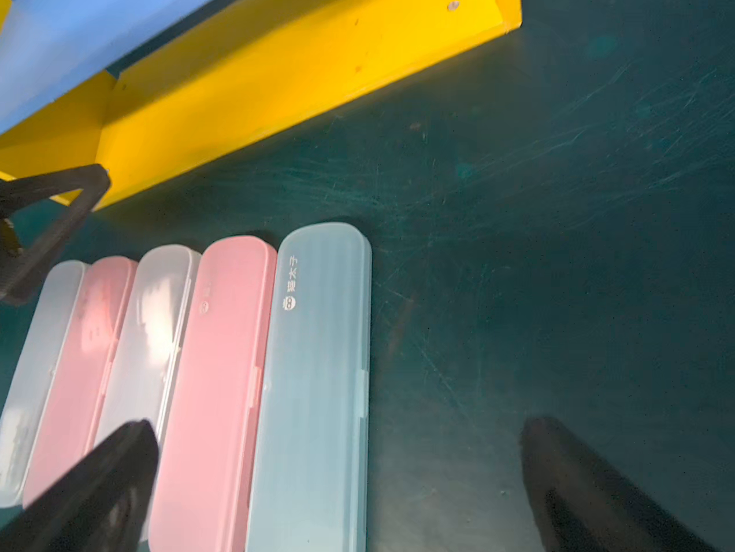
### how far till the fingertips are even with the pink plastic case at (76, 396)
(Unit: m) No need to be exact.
roughly 0.19m

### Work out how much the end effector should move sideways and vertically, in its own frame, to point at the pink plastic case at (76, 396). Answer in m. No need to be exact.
0.24m left / 0.21m down

